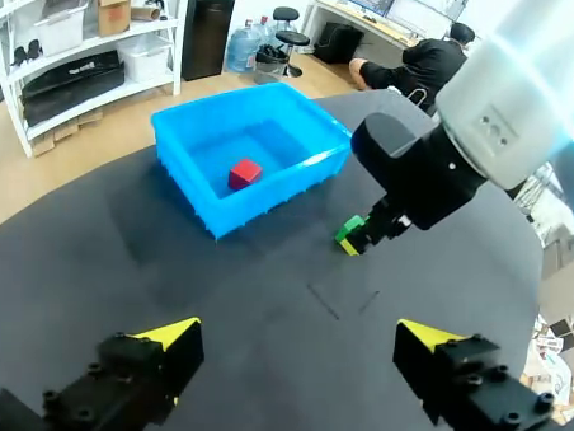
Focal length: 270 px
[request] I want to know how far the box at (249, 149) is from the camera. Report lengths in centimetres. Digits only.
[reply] 38.3
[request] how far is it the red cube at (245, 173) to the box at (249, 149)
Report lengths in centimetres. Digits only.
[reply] 8.3
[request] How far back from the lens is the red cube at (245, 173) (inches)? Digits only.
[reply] 12.4
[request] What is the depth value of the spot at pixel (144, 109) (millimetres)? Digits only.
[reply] 1466
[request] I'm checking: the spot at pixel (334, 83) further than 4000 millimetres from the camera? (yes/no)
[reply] no
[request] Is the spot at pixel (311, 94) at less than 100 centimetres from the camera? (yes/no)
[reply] no
